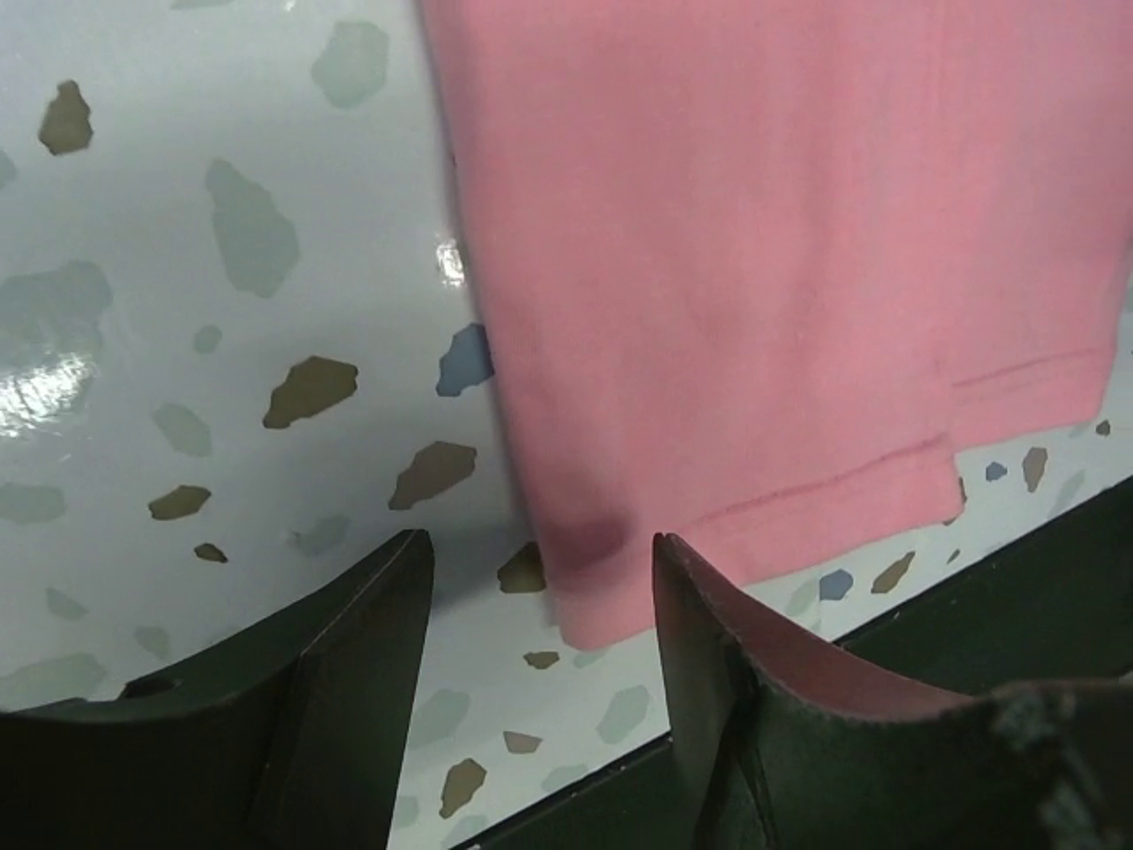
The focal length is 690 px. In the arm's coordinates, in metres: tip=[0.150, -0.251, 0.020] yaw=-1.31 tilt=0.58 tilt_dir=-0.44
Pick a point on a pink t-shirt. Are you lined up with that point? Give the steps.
Pink t-shirt: pixel (797, 247)
Spot straight below the gripper: (523, 520)
Error right in the image ≈ 0.069 m
Error up in the image ≈ 0.057 m
Image right, in the arm's axes = (cos(yaw), sin(yaw)) = (cos(-1.31), sin(-1.31)) = (0.258, -0.966)
Image up, in the arm's axes = (-sin(yaw), cos(yaw)) = (0.966, 0.258)
Move = error right * image right + error up * image up = 0.069 * (0.258, -0.966) + 0.057 * (0.966, 0.258) = (0.073, -0.052) m
Goal = tip + move = (0.150, -0.251) + (0.073, -0.052) = (0.223, -0.303) m
Length of the move = sqrt(0.073^2 + (-0.052)^2) = 0.090 m
Lined up (within 0.02 m)? 0.090 >= 0.02, so no
